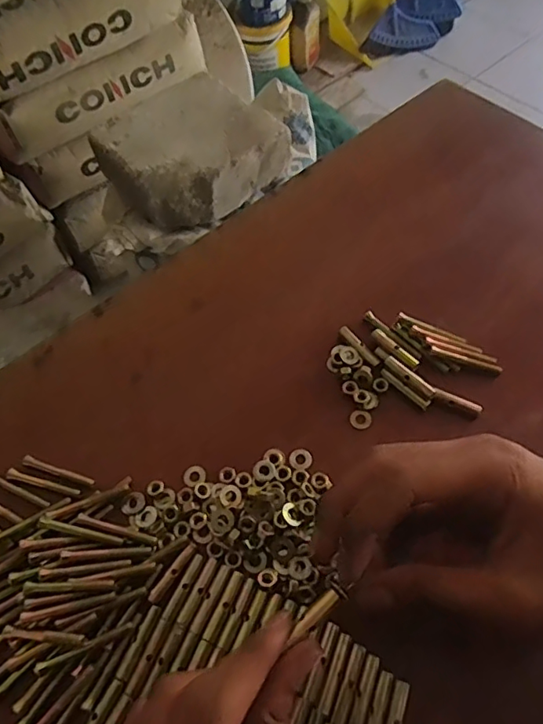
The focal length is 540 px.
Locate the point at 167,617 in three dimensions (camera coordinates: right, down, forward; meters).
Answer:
(-0.055, 0.135, 0.283)

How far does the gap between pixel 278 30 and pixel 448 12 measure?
60.3cm

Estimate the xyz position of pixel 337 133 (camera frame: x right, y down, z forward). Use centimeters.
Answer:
(18.7, -64.4, 151.4)

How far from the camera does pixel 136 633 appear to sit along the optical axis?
0.28 metres

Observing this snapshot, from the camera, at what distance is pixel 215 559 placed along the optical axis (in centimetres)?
29.8

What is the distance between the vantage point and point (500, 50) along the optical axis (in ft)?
5.64

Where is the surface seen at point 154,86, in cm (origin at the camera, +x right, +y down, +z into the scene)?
(-20.5, -48.4, 94.7)

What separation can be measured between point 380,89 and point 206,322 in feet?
5.57

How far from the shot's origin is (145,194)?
691mm

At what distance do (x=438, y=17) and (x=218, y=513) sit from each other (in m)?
1.98

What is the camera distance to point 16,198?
0.92 m

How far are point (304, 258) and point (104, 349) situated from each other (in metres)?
0.16

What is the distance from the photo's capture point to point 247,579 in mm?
293

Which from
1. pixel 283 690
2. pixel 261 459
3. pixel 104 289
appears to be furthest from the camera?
pixel 104 289

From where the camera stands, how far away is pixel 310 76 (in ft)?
5.76

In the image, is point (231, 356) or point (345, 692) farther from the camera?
point (231, 356)

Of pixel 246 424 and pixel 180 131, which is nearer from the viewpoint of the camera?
pixel 246 424

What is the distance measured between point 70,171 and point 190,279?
0.71m

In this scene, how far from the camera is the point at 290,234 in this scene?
0.43 metres

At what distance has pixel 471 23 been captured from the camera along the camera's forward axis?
5.856 feet

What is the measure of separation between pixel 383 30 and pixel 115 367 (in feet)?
5.87

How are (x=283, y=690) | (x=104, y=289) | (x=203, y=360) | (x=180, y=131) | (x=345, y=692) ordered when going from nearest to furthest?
(x=283, y=690)
(x=345, y=692)
(x=203, y=360)
(x=180, y=131)
(x=104, y=289)

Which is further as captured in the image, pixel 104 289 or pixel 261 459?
pixel 104 289
